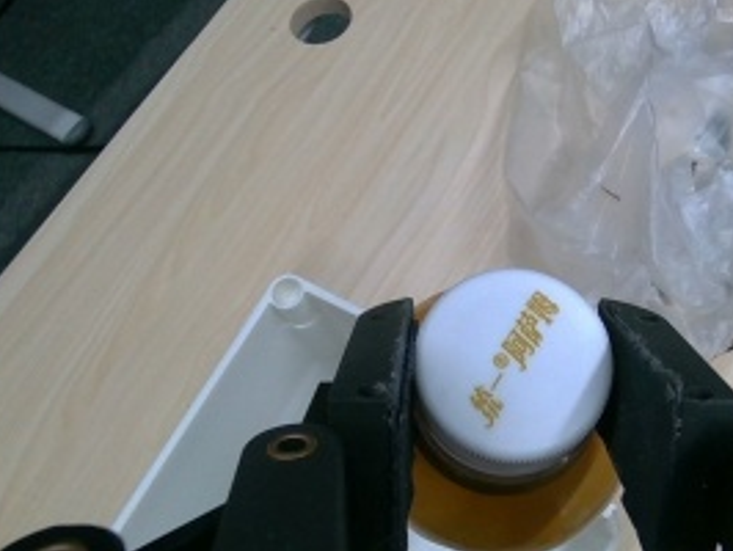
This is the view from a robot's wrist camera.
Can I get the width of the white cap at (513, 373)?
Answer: Around 3.0 cm, I'd say.
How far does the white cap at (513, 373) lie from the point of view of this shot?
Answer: Somewhere near 9.1 cm.
